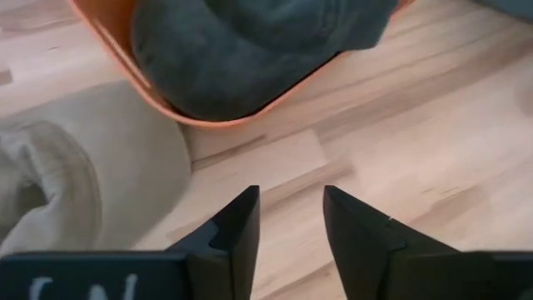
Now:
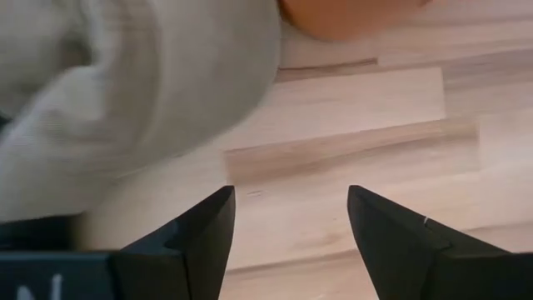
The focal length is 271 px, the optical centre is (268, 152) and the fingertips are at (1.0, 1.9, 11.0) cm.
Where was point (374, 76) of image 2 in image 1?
[266, 147]
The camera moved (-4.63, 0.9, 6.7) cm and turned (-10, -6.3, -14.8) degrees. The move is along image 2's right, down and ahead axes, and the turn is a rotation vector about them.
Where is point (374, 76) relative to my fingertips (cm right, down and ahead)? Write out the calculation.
In image 1: (266, 147)
Lens distortion: small
Corrected for the turn = (266, 147) rotated by (10, 6.3, 14.8) degrees = (303, 103)
Shift in x = 303 − 374 = -71 px
Pixels from centre = 303 − 268 = 35 px
Depth = (focal length × move right − pixels from centre × move ahead) ÷ shift = (271 × (-4.63) − 35 × 6.7) ÷ (-71) = (-1254.73 − 234.5) ÷ (-71) = -1489.23 ÷ (-71) = 21.0 cm
Right of the camera = (x − centre x) × depth ÷ focal length = (374 − 268) × 21.0 ÷ 271 = 8.2 cm
Down from the camera = (y − centre y) × depth ÷ focal length = (76 − 152) × 21.0 ÷ 271 = -5.9 cm
Offset = (right, down, depth) − fingertips = (8.2, -5.9, 21.0) − (1.0, 1.9, 11.0) = (7.2, -7.8, 10.0) cm
Between the fingers? no
